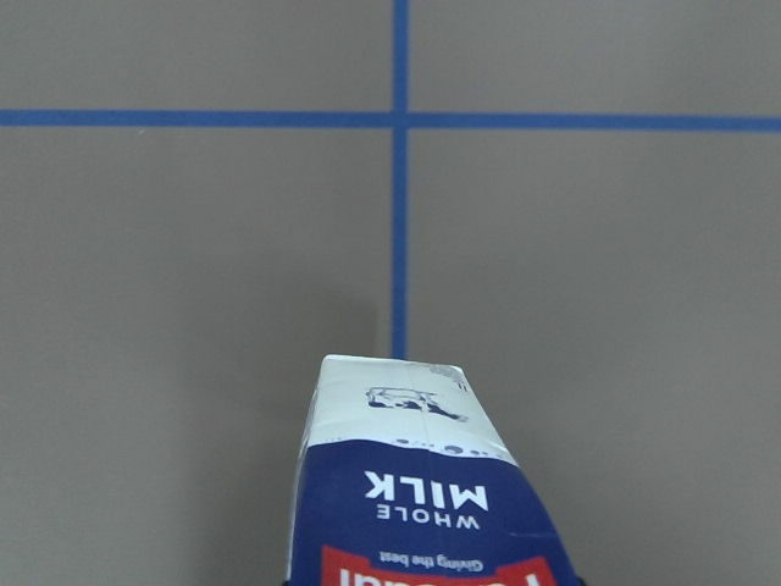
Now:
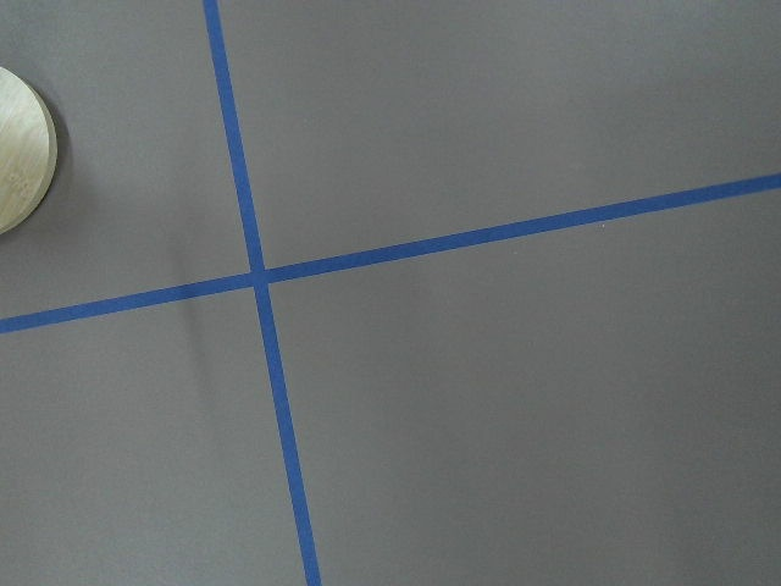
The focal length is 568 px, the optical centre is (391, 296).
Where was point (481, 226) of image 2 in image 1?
[4, 108]
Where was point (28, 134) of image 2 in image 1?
out of view
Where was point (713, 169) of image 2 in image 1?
[274, 95]
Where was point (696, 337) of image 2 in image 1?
[222, 275]
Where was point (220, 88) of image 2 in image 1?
out of view
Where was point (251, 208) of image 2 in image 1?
out of view
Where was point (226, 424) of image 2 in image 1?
out of view
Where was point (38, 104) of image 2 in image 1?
out of view
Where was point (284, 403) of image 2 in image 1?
out of view
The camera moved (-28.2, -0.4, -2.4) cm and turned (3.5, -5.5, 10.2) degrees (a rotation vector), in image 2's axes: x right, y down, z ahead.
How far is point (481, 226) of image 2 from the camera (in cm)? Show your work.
Same point in image 1: (4, 108)
Lens distortion: small
Without the rotation = (4, 108) rotated by (-3.5, 5.5, -10.2) degrees = (62, 217)
Parallax in x = 62 - 481 = -419 px
Pixels from centre = 62 - 391 = -329 px
Depth = (focal length × move right - pixels from centre × move ahead) / parallax = (568 × (-28.2) - (-329) × (-2.4)) / (-419) = (-16017.6 - 789.6) / (-419) = -16807.2 / (-419) = 40.1 cm
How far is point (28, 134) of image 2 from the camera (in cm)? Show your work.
Same point in image 1: out of view, so can't triangulate
Depth ≈ 39.6 cm
